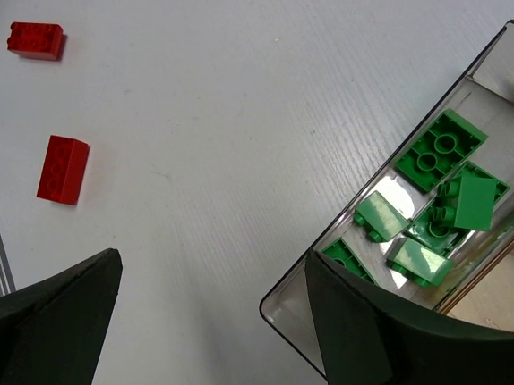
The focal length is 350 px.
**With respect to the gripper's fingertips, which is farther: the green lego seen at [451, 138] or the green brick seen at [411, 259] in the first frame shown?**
The green lego

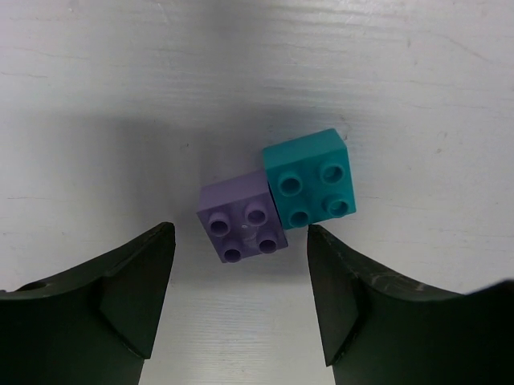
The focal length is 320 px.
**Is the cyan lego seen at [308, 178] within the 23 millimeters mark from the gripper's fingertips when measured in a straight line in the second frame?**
No

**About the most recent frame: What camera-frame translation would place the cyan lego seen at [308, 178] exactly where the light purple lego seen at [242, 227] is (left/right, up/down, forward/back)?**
Left 26 millimeters / down 20 millimeters / forward 11 millimeters

